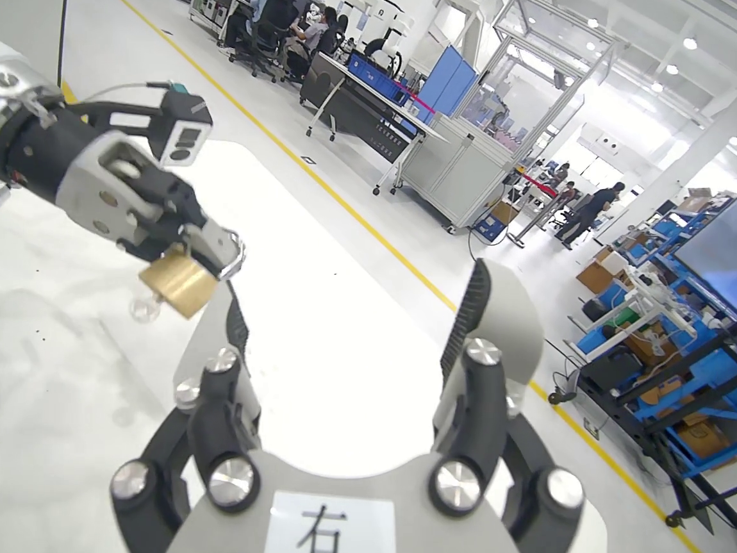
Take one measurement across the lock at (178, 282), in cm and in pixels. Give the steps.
Actual size ≈ 3.8 cm
Edge pixels: (161, 301), (197, 262)
Apparent size = √((197 − 161)² + (301 − 262)²) = 53 px
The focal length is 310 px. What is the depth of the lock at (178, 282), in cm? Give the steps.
Depth = focal length × actual size ÷ apparent size = 310 × 3.8 ÷ 53 = 22.2 cm
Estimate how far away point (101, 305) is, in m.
0.312
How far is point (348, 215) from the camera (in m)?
2.428
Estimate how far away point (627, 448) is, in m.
1.845
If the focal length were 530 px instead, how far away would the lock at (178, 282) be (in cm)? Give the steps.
Depth = focal length × actual size ÷ apparent size = 530 × 3.8 ÷ 53 = 38.0 cm
